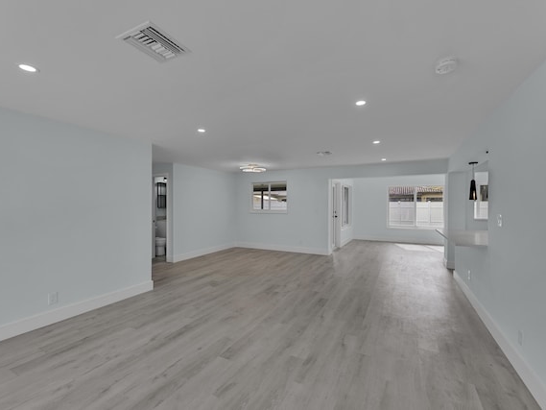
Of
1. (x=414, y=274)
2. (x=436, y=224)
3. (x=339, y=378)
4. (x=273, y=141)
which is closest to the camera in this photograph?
(x=339, y=378)

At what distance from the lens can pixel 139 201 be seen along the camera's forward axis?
13.2ft

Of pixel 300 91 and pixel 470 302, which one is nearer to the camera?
pixel 300 91

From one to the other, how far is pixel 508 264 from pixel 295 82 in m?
2.51

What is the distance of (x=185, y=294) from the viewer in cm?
396

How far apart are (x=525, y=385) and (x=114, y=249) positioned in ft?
15.3

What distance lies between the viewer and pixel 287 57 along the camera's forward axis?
66.3 inches

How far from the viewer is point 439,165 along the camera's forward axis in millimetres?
5624

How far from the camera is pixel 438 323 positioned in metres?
2.92

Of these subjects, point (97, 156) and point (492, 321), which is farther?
point (97, 156)

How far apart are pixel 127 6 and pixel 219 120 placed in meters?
1.73

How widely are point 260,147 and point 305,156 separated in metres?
1.21

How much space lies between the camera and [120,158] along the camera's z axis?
3.75 metres

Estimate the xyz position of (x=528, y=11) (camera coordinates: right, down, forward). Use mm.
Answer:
(1281, -972, 1235)

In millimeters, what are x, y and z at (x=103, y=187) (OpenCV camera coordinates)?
(-2349, -241, 3547)

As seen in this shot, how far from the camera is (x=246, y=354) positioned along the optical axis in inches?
93.0

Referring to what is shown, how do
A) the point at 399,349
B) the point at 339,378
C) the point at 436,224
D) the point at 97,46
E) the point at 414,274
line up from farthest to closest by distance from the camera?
the point at 436,224 → the point at 414,274 → the point at 399,349 → the point at 339,378 → the point at 97,46

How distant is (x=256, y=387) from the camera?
6.33 feet

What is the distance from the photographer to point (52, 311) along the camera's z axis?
3020 millimetres

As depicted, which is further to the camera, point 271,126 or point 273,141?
point 273,141

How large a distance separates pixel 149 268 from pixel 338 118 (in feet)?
12.0

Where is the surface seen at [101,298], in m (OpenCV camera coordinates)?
(-2.33, 1.26, 3.49)

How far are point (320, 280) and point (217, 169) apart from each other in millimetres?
4347
